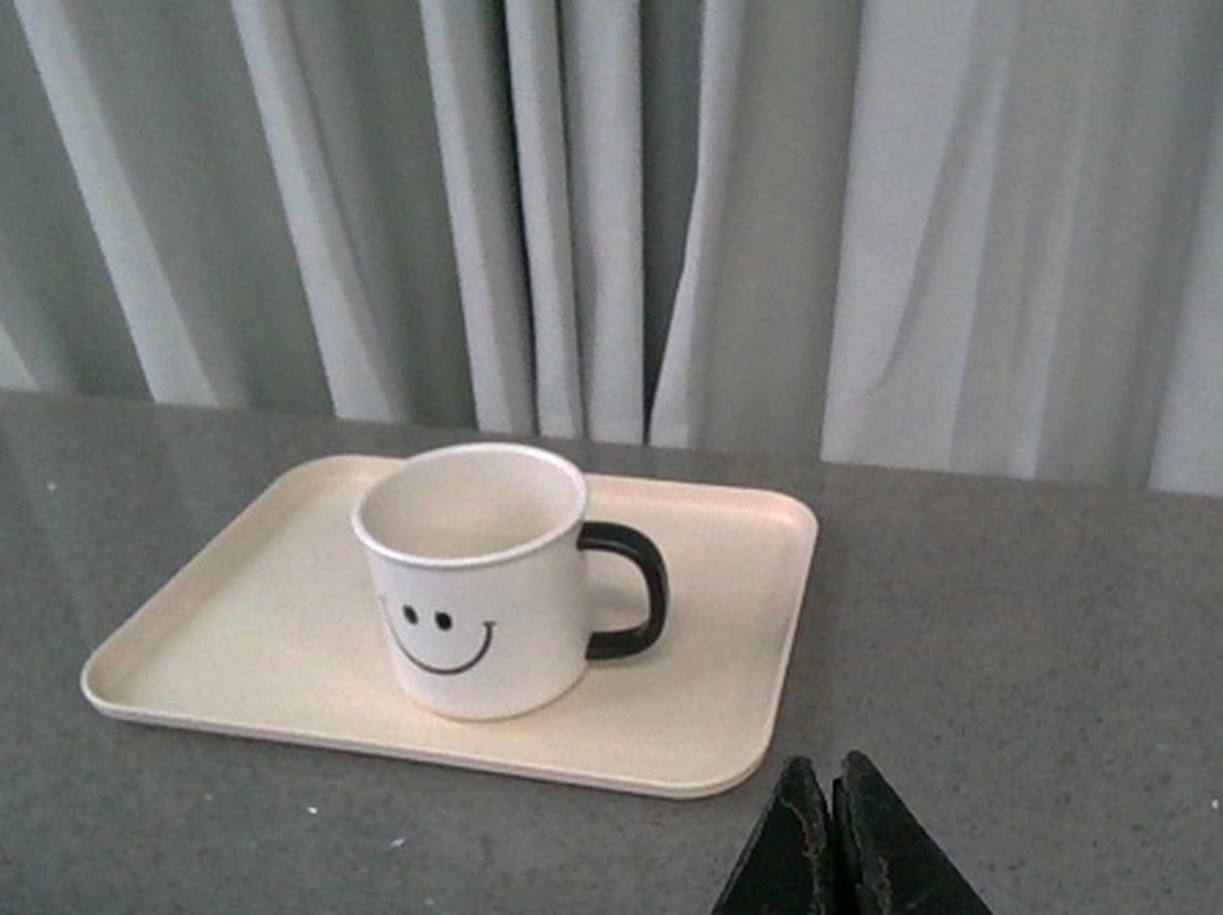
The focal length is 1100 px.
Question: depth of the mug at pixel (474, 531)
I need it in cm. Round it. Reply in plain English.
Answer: Approximately 48 cm.

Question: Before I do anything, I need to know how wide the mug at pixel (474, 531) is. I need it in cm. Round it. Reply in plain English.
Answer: That'd be about 11 cm.

